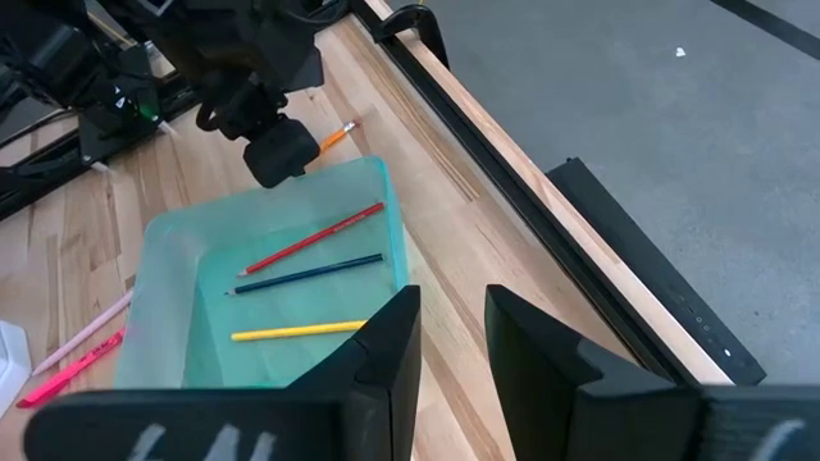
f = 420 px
Question: If a vertical crop line were drawn between the dark pencil near (308,273) and the black frame rail near (487,167), which side, right or left, should you keep to retain the black frame rail near (487,167)?
Answer: right

Question: If the image were wrongly displayed as its mirror image, which way would one look from the yellow pencil near (297,329) to find the black frame rail near (487,167), right or left?
Answer: left

Question: If fog creeps into the image from the top edge, which of the red pencil near (314,240) or the black frame rail near (487,167) is swallowed first?
Answer: the black frame rail

